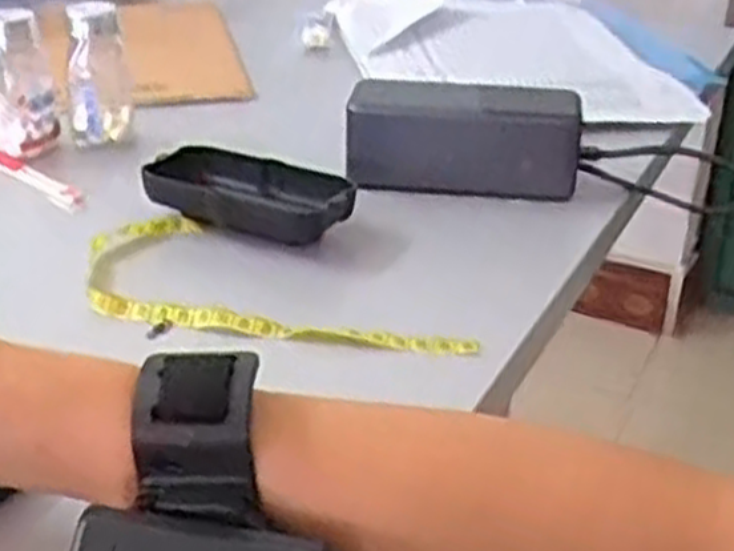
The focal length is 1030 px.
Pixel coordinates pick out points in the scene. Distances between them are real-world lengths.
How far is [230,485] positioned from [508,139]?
0.970 feet

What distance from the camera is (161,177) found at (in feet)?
1.729

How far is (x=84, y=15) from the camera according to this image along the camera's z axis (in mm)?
596

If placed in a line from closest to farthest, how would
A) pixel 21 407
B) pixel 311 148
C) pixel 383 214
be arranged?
1. pixel 21 407
2. pixel 383 214
3. pixel 311 148

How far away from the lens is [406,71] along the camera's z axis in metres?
0.735

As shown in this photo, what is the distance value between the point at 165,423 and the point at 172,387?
0.011 m

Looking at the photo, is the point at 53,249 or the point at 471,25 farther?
the point at 471,25

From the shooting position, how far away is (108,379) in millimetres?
310

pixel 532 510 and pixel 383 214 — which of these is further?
pixel 383 214

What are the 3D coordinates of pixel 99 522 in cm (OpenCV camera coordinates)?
(-7.4, 6.8, 28.5)

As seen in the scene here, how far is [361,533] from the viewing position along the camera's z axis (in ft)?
1.018

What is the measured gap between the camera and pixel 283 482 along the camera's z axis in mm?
308

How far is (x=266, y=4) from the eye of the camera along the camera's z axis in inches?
31.83

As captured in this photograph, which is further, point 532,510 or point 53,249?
point 53,249

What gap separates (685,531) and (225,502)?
0.137 metres

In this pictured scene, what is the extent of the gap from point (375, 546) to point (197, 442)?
2.46 inches

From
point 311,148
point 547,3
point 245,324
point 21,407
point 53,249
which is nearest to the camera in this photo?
point 21,407

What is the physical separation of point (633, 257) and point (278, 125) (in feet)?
2.485

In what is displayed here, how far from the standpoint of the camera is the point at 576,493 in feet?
1.036

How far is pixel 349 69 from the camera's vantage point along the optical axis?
2.485 ft

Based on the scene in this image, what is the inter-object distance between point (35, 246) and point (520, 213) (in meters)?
0.283

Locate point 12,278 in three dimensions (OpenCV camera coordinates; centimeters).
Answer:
(-21.0, 0.2, 61.1)

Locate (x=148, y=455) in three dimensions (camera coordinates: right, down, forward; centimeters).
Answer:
(-6.5, 5.3, 30.5)
